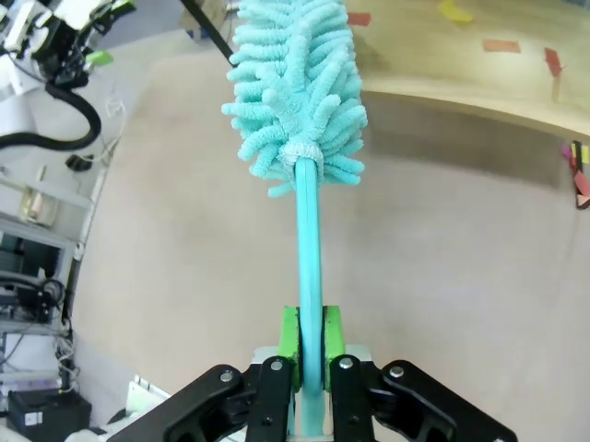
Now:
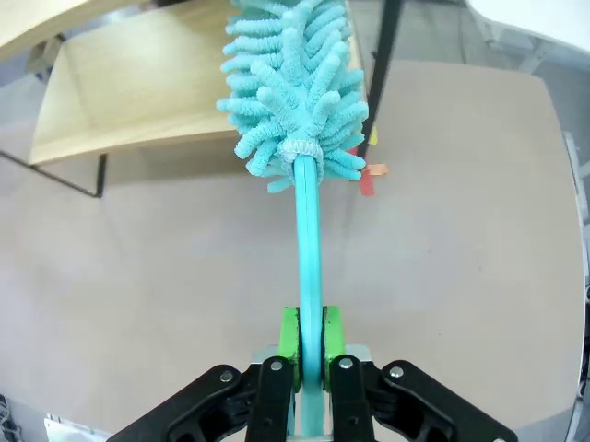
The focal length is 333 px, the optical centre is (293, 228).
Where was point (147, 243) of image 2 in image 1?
[356, 221]
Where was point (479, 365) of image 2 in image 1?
out of view
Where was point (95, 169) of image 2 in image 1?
hidden
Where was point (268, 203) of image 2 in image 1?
[501, 212]
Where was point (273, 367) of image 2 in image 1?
on the gripper
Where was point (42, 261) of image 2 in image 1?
[205, 211]
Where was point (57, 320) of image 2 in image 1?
[207, 282]
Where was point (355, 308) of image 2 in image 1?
[557, 341]
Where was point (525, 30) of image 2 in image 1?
out of view
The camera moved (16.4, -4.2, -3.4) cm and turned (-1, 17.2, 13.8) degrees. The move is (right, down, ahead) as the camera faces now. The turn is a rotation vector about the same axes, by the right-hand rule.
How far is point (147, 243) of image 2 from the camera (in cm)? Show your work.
Same point in image 1: (356, 221)
Lens distortion: too large to triangulate
Depth ~ 45.6 cm
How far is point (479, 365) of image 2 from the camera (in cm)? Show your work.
Same point in image 1: out of view, so can't triangulate
Depth ~ 39.3 cm
